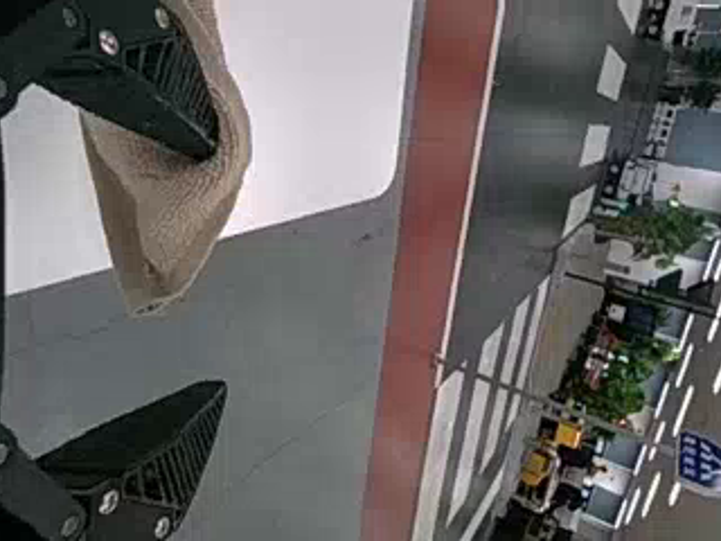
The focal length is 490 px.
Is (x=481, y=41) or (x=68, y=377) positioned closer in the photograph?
(x=68, y=377)

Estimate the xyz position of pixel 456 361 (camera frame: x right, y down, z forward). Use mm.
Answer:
(747, 708, 3746)

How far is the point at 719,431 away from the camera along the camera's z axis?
249.53 inches

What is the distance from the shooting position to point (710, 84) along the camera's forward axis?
10.903m

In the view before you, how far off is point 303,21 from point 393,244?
1.995 metres

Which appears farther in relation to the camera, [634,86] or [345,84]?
[634,86]

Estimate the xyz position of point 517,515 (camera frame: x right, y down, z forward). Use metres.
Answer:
(2.982, 4.664, 9.026)

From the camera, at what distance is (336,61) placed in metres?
0.458

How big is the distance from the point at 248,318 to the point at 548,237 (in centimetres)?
460.0

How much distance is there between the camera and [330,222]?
6.289 ft

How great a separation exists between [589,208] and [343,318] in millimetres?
6465

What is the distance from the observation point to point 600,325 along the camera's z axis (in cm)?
1139.6

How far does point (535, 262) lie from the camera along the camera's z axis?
5.184m

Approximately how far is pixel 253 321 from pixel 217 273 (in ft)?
0.862

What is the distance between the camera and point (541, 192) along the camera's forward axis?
4.639 metres

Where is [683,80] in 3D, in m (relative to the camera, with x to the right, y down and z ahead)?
(8.005, -4.737, 11.243)

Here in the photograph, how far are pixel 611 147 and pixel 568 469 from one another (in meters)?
6.415

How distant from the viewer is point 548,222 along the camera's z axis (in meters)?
5.254

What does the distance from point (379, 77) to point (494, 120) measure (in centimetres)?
279.8

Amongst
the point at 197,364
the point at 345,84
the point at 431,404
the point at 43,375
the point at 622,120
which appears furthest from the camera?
the point at 622,120

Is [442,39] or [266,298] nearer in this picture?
[266,298]

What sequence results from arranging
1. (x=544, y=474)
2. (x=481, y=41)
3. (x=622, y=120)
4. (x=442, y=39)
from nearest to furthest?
(x=442, y=39) → (x=481, y=41) → (x=622, y=120) → (x=544, y=474)

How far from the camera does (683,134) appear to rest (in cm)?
1144.5
